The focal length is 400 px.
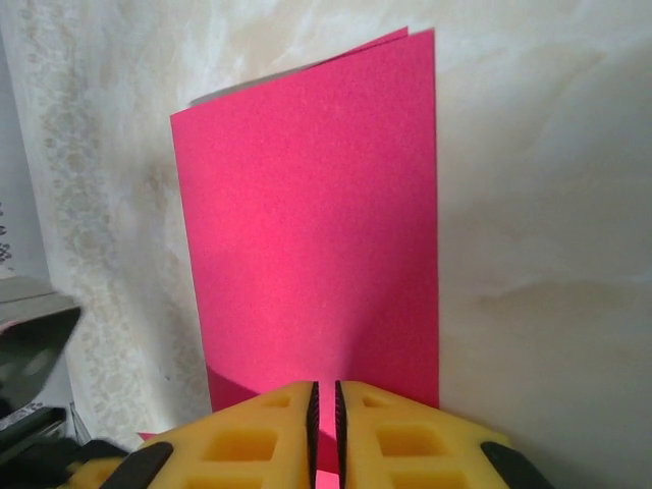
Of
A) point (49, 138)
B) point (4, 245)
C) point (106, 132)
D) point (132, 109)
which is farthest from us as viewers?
point (4, 245)

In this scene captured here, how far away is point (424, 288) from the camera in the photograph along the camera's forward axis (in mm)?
75

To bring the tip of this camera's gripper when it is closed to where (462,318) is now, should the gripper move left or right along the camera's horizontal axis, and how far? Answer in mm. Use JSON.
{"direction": "right", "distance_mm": 24}

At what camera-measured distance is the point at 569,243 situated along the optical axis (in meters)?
0.06

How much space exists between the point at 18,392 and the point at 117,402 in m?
0.21

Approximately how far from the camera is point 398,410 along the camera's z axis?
7.4 centimetres

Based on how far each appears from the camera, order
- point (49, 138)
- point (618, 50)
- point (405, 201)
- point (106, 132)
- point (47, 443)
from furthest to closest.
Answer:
1. point (49, 138)
2. point (106, 132)
3. point (47, 443)
4. point (405, 201)
5. point (618, 50)

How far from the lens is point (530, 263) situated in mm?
61

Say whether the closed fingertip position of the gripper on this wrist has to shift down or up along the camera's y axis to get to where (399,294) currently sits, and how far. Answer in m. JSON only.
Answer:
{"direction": "up", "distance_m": 0.026}

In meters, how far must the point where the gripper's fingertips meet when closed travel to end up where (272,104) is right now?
0.07

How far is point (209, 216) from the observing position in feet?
0.45

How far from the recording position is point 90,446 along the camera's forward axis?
0.16 meters

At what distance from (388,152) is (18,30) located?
485 mm

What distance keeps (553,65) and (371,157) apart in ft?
0.12

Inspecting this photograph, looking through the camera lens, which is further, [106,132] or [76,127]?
[76,127]

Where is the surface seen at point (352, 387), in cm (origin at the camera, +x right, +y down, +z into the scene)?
(0.6, 2.9, 8.4)

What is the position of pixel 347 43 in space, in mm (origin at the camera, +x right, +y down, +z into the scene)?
(4, -42, 80)

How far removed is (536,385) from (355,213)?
0.05 m

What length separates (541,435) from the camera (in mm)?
64

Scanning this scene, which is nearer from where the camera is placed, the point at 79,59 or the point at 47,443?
the point at 47,443

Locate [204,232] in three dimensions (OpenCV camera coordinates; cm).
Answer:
(-4.3, -0.6, 14.2)

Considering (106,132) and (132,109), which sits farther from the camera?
(106,132)

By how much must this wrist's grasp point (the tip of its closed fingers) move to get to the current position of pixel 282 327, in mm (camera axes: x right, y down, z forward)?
(-13, -13, 20)

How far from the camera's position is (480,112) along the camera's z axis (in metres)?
0.06

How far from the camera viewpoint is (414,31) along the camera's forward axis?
0.226 ft

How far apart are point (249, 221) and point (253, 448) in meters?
0.06
